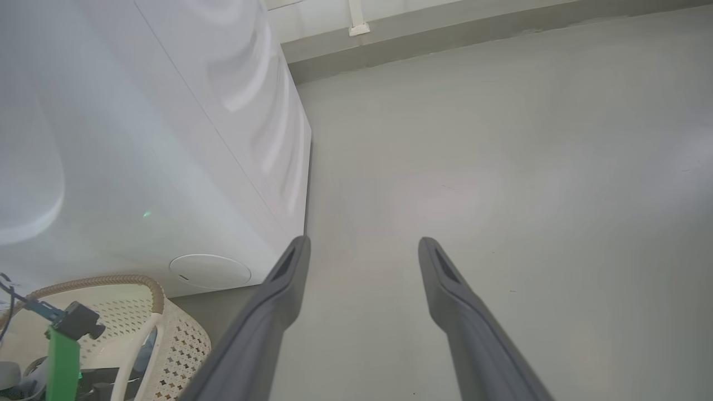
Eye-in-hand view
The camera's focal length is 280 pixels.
viewer distance to the washing machine at (139, 139):
23 cm
the spot at (279, 151) depth:
47 cm
the spot at (123, 90) vs the spot at (420, 46) nearer:
The spot at (123, 90)
camera depth of the spot at (411, 40):
88 cm
spatial distance the washing machine at (139, 139) to the spot at (279, 151):
25 cm
est. distance the spot at (411, 40) to the spot at (123, 90):
92 cm
the spot at (390, 360) depth (from camera):
37 cm
the spot at (471, 37) depth estimate:
87 cm
